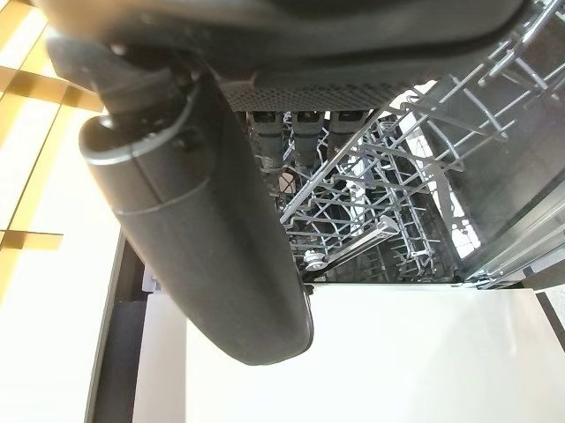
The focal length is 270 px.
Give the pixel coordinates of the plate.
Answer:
[397, 353]

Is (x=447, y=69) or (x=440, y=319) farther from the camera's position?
(x=440, y=319)

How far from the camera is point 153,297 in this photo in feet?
0.784

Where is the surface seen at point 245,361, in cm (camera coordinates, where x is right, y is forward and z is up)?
(-1.2, 9.4, -4.9)

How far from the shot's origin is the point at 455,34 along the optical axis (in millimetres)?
51

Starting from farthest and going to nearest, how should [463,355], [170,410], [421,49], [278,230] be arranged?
1. [463,355]
2. [170,410]
3. [278,230]
4. [421,49]

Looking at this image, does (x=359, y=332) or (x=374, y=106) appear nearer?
(x=374, y=106)

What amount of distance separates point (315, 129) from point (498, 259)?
0.433 m

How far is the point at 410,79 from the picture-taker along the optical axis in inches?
2.50

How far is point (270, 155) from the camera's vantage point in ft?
0.501

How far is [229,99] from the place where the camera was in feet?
0.232

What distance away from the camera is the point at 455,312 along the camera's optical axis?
1.350ft

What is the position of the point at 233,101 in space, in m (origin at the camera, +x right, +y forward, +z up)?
(-0.013, 0.073, 0.033)

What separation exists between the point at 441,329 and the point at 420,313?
0.037 meters

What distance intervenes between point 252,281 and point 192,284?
0.60 inches

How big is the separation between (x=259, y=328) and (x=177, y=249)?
36 millimetres

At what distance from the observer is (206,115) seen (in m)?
0.054

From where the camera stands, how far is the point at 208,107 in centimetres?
5.4
